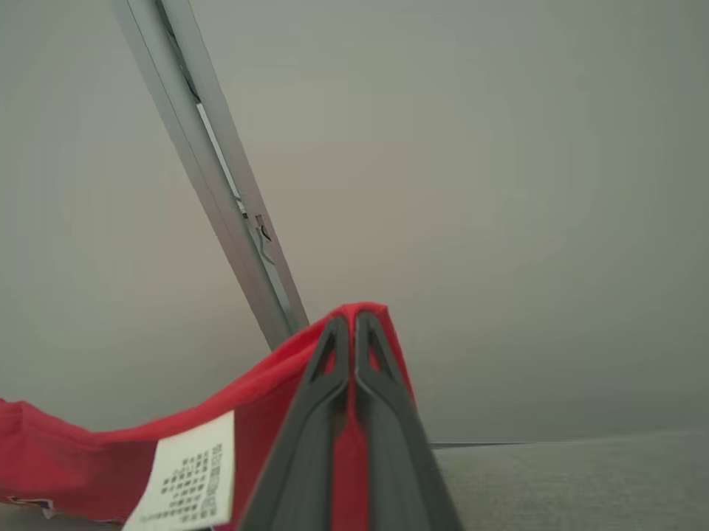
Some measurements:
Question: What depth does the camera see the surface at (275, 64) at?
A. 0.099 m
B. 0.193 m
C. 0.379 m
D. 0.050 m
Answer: C.

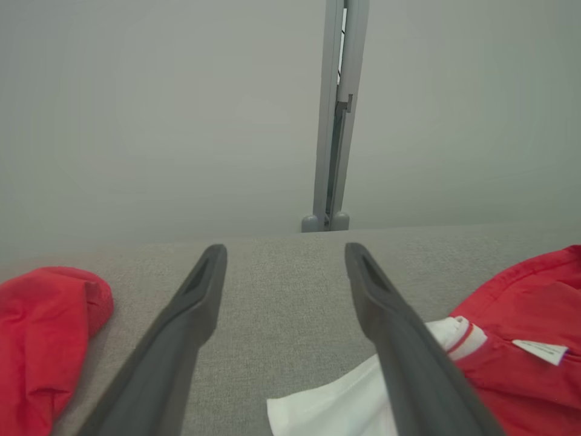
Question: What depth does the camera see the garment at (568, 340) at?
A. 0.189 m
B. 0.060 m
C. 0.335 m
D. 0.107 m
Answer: A.

